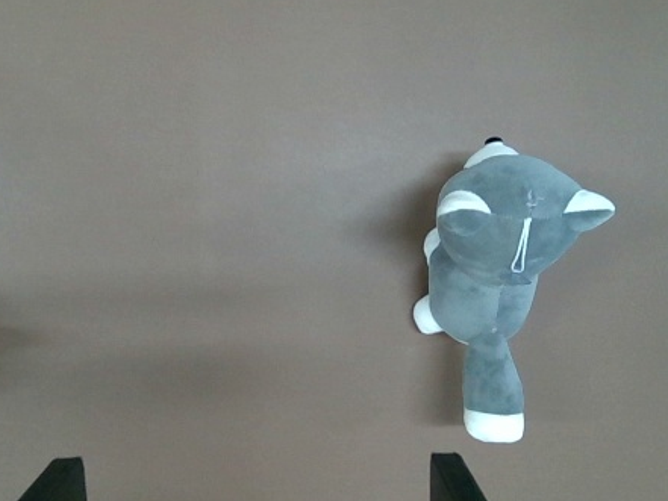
> How far away does the surface at (205,420) sit from the point where this was shot?
Roughly 62.1 centimetres.
> What is the distance between the camera and the surface at (96,404)?
Roughly 61.2 centimetres.
> I'm wondering how far the surface at (96,404) is from the surface at (623,298).
Roughly 57.7 centimetres.
> At what distance from the camera does the surface at (367,17) appear?
Roughly 60.9 centimetres.
> How far into the scene is the surface at (432,429), counting from the camera?
Roughly 64.0 centimetres.
> How far is the surface at (423,170) from where the picture was taken?
Roughly 62.2 centimetres.
> So how far away from us is the surface at (623,298) in this picture?
Roughly 64.5 centimetres.
